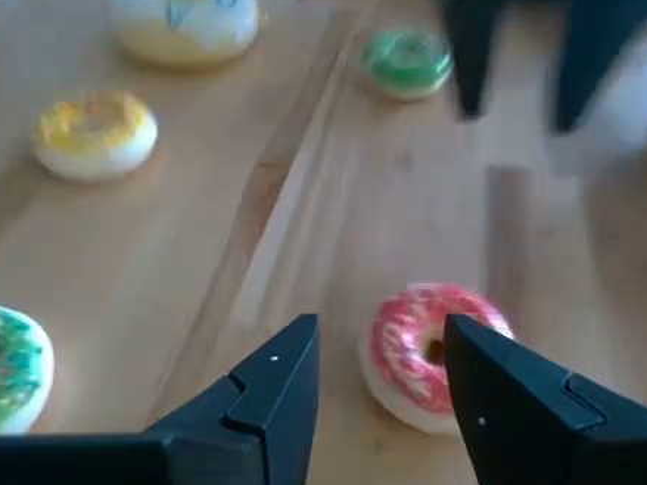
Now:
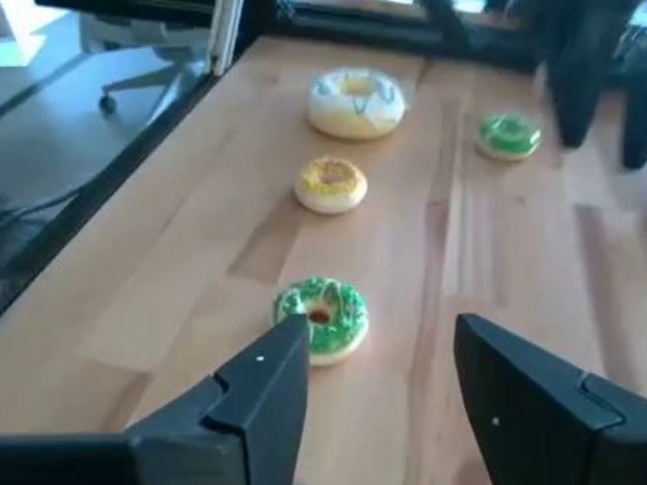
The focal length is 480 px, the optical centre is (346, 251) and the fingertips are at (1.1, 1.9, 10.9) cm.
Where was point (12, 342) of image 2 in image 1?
out of view
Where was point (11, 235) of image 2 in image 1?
out of view
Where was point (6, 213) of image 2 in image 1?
out of view
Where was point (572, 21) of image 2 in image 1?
out of view
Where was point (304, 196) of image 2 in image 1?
[40, 154]
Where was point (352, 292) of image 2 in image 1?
[24, 336]
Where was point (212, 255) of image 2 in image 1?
out of view
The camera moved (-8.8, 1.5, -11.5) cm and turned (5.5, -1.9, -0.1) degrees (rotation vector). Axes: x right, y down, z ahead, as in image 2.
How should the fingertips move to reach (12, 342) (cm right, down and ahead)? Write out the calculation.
Match in image 1: out of view, so can't triangulate
Depth by eye ≈ 23.6 cm
Right of the camera ≈ -16.7 cm
Down from the camera ≈ 4.6 cm
From the fingertips = (right, down, depth) − fingertips = (-16.7, 4.6, 23.6) − (1.1, 1.9, 10.9) = (-17.8, 2.7, 12.7) cm
Between the fingers? no
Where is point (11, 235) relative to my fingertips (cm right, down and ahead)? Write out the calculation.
Match in image 1: out of view, so can't triangulate
Depth by eye ≈ 26.2 cm
Right of the camera ≈ -18.6 cm
Down from the camera ≈ -0.9 cm
From the fingertips = (right, down, depth) − fingertips = (-18.6, -0.9, 26.2) − (1.1, 1.9, 10.9) = (-19.7, -2.8, 15.3) cm
Between the fingers? no
